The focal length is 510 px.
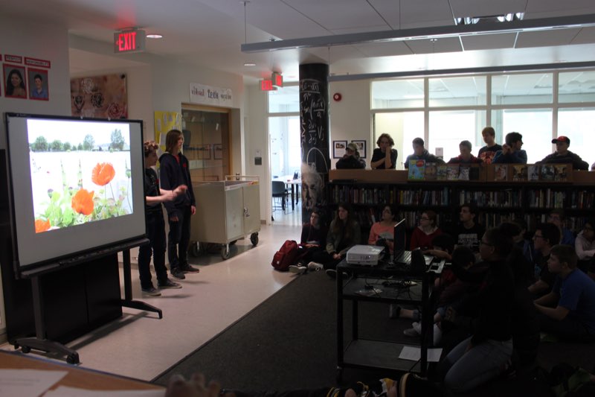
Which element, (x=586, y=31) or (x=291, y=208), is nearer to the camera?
(x=586, y=31)

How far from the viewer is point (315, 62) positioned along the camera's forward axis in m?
8.40

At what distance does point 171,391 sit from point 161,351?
3.58 m

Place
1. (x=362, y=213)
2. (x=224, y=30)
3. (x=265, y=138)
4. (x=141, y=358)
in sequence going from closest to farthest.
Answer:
(x=141, y=358)
(x=224, y=30)
(x=362, y=213)
(x=265, y=138)

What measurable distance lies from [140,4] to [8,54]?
4.27 feet

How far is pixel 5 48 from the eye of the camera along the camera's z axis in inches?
188

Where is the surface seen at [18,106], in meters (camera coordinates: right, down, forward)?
(-2.64, -0.88, 4.89)

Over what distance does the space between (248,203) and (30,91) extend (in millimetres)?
4034

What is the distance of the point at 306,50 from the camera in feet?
24.2

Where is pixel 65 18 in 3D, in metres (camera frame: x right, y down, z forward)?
(-2.35, -1.82, 5.20)

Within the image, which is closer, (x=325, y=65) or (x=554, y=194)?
(x=554, y=194)

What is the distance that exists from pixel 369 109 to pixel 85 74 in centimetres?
561

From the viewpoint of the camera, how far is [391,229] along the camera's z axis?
6508 mm

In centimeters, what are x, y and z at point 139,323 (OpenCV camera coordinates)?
(-155, 123, 506)

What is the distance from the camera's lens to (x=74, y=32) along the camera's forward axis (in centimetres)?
595

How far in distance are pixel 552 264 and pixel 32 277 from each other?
13.3ft

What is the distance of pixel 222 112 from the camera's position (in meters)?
9.68

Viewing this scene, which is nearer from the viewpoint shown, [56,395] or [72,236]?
[56,395]

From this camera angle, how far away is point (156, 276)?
6676mm

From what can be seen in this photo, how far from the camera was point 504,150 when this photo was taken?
7023 mm

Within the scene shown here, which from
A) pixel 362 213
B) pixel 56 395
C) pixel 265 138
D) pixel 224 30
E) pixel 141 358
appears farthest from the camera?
pixel 265 138

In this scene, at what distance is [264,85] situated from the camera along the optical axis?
910cm

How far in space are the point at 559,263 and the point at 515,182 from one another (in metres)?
2.66
